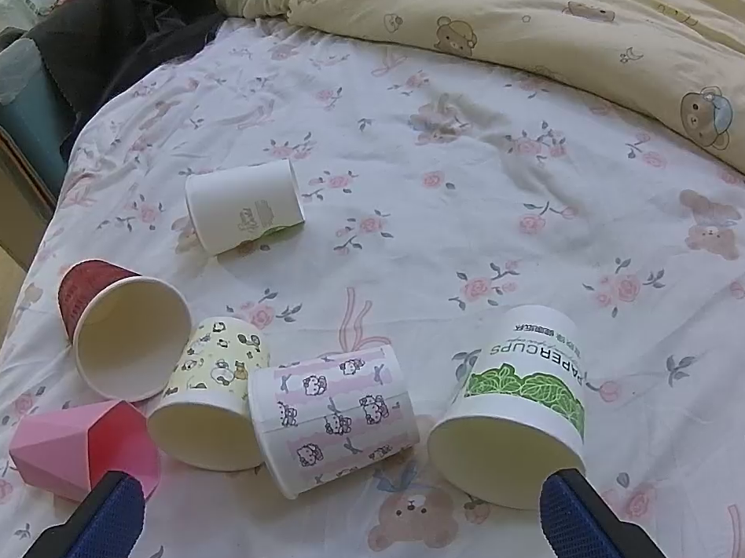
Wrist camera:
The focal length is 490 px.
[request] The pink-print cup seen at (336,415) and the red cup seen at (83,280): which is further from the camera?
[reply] It's the red cup.
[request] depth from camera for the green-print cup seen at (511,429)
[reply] Its depth is about 7.0 inches.
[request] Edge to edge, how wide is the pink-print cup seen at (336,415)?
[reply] Somewhere near 2.8 inches.
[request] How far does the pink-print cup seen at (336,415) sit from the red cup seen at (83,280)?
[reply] approx 9.0 inches
